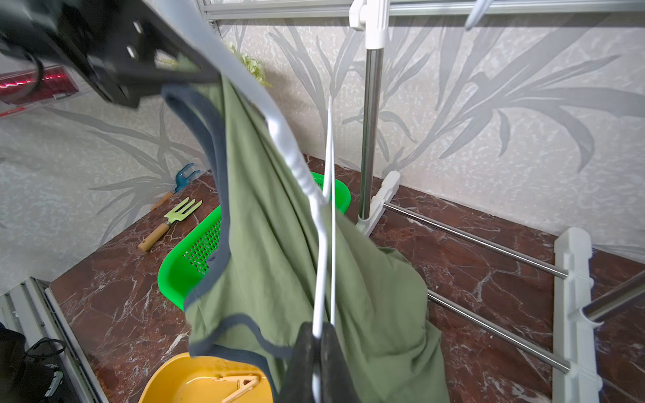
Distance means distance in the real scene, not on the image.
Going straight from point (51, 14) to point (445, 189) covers 69.7 cm.
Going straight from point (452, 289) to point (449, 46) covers 43.8 cm.
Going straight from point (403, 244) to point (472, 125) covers 28.4 cm.
